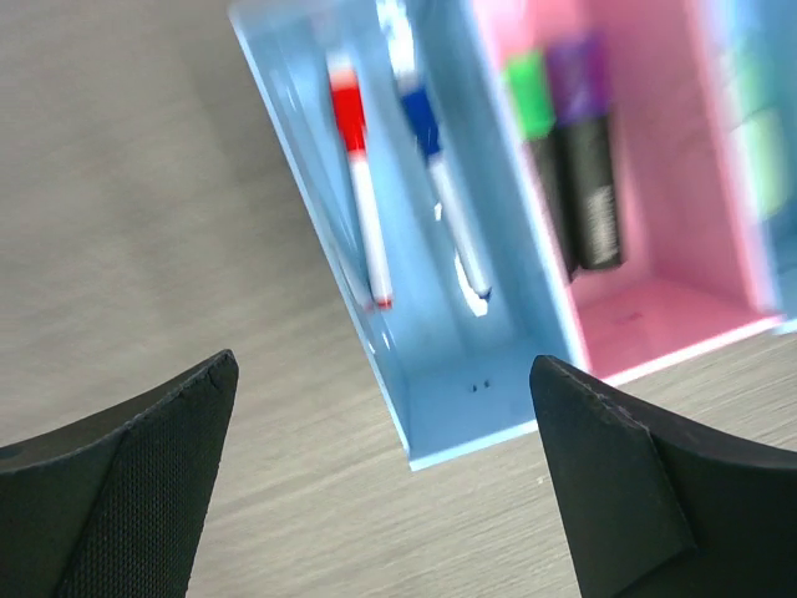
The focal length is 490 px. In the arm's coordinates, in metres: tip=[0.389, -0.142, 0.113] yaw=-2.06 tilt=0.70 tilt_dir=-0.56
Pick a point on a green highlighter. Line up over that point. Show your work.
Green highlighter: pixel (524, 71)
Going straight down, the gripper lands at: (380, 308)
Error right in the image ≈ 0.065 m
Error up in the image ≈ 0.106 m
Image right, in the arm's axes = (cos(yaw), sin(yaw)) = (cos(-2.06), sin(-2.06)) = (-0.470, -0.883)
Image up, in the arm's axes = (-sin(yaw), cos(yaw)) = (0.883, -0.470)
Move = error right · image right + error up · image up = 0.065 · (-0.470, -0.883) + 0.106 · (0.883, -0.470) = (0.063, -0.107) m
Target = tip + move = (0.389, -0.142) + (0.063, -0.107) = (0.452, -0.249) m
Length of the move = √(0.063² + (-0.107)²) = 0.124 m
Lined up before the move (within 0.02 m)? 0.124 ≥ 0.02, so no
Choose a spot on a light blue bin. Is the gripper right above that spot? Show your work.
Light blue bin: pixel (450, 354)
Going straight down, the gripper lands at: (380, 308)
Error right in the image ≈ 0.037 m
Error up in the image ≈ -0.028 m
Image right, in the arm's axes = (cos(yaw), sin(yaw)) = (cos(-2.06), sin(-2.06)) = (-0.470, -0.883)
Image up, in the arm's axes = (-sin(yaw), cos(yaw)) = (0.883, -0.470)
Move = error right · image right + error up · image up = 0.037 · (-0.470, -0.883) + (-0.028) · (0.883, -0.470) = (-0.042, -0.020) m
Target = tip + move = (0.389, -0.142) + (-0.042, -0.020) = (0.347, -0.162) m
Length of the move = √((-0.042)² + (-0.020)²) = 0.047 m
Lined up (within 0.02 m)? 0.047 ≥ 0.02, so no
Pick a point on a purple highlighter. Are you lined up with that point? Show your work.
Purple highlighter: pixel (574, 61)
Going straight down, the gripper lands at: (380, 308)
Error right in the image ≈ 0.086 m
Error up in the image ≈ 0.110 m
Image right, in the arm's axes = (cos(yaw), sin(yaw)) = (cos(-2.06), sin(-2.06)) = (-0.470, -0.883)
Image up, in the arm's axes = (-sin(yaw), cos(yaw)) = (0.883, -0.470)
Move = error right · image right + error up · image up = 0.086 · (-0.470, -0.883) + 0.110 · (0.883, -0.470) = (0.057, -0.128) m
Target = tip + move = (0.389, -0.142) + (0.057, -0.128) = (0.446, -0.270) m
Length of the move = √(0.057² + (-0.128)²) = 0.140 m
Lined up (within 0.02 m)? 0.140 ≥ 0.02, so no
